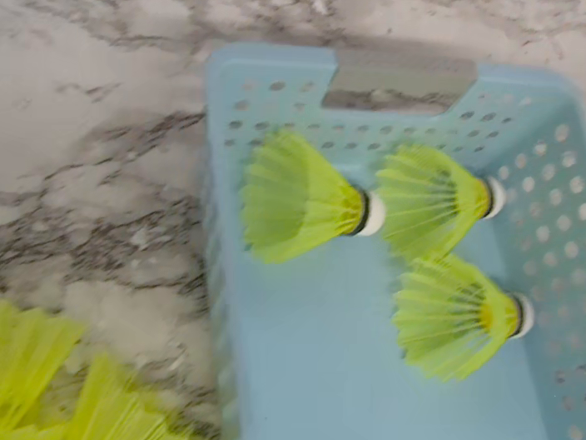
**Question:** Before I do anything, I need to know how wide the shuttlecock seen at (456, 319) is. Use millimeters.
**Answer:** 59 mm

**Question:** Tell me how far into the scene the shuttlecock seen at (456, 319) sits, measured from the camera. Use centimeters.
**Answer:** 30.2 cm

